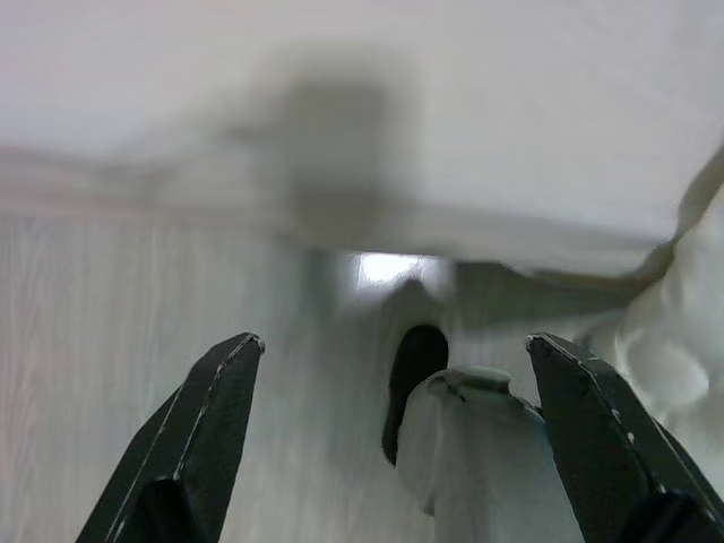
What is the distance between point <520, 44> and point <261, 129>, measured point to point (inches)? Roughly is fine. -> 4 inches.
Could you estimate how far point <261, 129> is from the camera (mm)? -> 179 millimeters.
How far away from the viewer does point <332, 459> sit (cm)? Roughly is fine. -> 63 centimeters.
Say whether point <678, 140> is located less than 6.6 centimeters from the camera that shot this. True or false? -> False.
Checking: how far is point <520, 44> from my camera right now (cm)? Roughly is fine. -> 16 centimeters.
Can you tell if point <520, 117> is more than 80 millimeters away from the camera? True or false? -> True.
